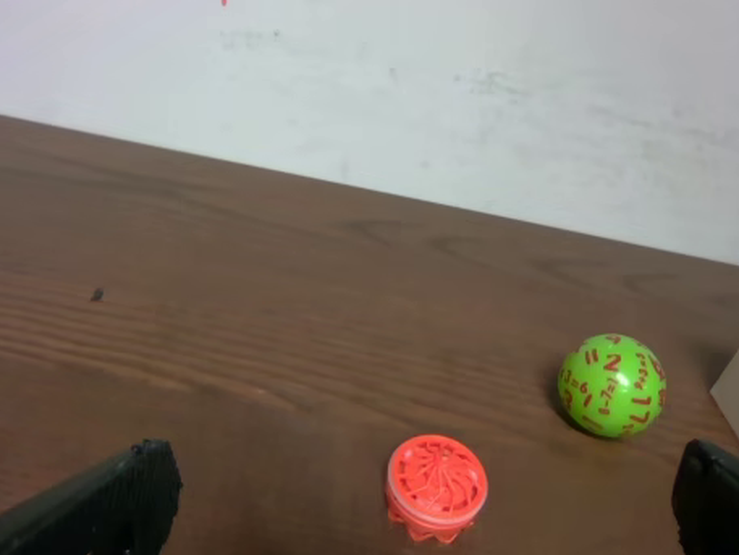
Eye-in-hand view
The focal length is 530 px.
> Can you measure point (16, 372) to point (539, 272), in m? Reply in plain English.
0.422m
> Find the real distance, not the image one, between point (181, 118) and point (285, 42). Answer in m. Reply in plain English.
roughly 0.141m
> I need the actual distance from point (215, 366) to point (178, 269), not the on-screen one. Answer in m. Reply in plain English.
Straight line: 0.114m.
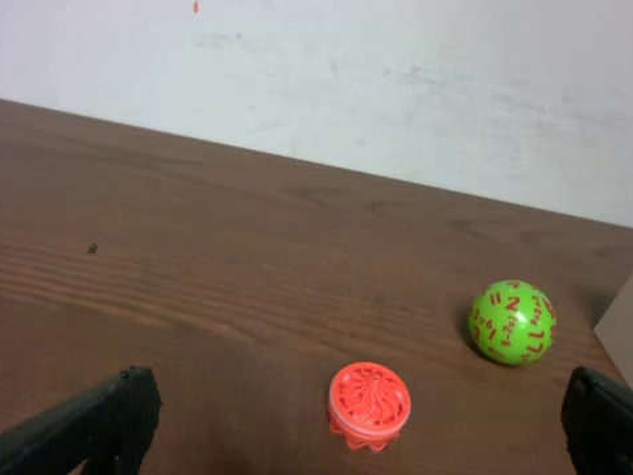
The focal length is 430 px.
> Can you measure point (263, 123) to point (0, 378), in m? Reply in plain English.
0.401m
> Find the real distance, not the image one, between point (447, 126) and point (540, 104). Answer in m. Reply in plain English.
roughly 0.119m
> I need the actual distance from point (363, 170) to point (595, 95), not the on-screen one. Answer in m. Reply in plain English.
Straight line: 0.312m.
